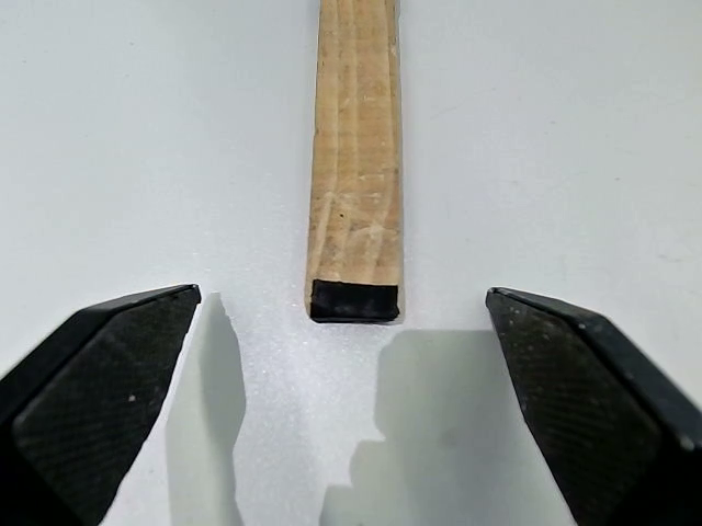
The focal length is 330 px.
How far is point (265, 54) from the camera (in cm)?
14.2
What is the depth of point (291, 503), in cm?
9.5
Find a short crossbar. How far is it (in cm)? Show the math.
Position in the image: (353, 164)
Edge pixels: (313, 161), (400, 161)
Size in the image = 400 - 313 = 87 px
Physical size ≈ 3.0 cm
Distance = focal length · physical size / size in the image = 330 · 3.0 / 87 = 11.4 cm
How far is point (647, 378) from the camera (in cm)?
5.4
